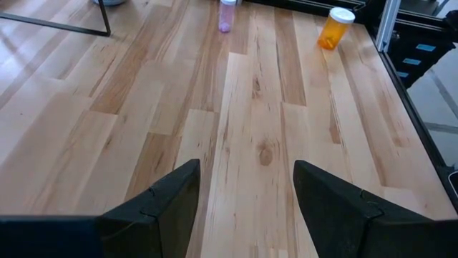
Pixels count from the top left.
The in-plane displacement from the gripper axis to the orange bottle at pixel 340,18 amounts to 19.2 centimeters to the right and 10.6 centimeters up.
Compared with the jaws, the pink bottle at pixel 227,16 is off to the left.
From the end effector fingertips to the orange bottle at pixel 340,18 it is 43.4 centimeters.
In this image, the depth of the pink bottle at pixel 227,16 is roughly 43.4 centimeters.
